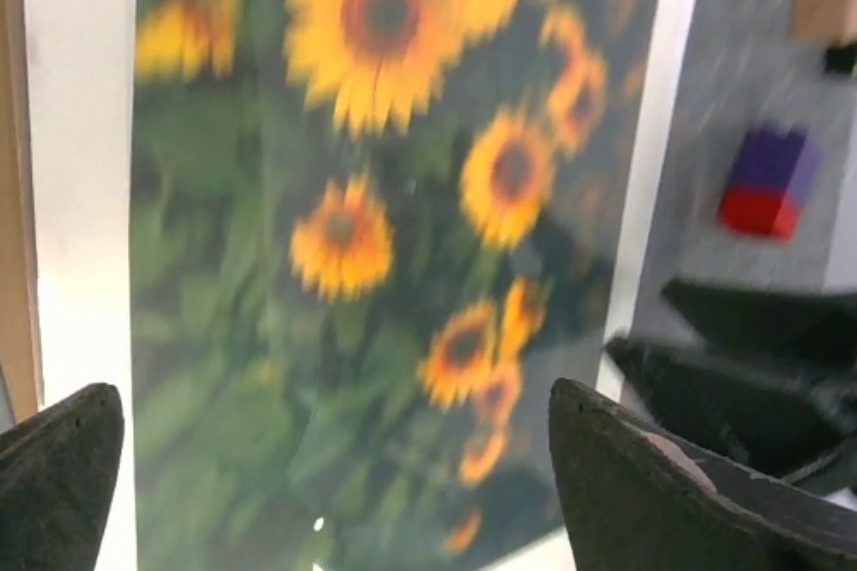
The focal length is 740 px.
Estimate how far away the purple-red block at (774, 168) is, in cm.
41.7
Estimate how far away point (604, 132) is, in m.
0.337
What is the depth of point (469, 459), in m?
0.335
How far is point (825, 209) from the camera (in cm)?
54.2
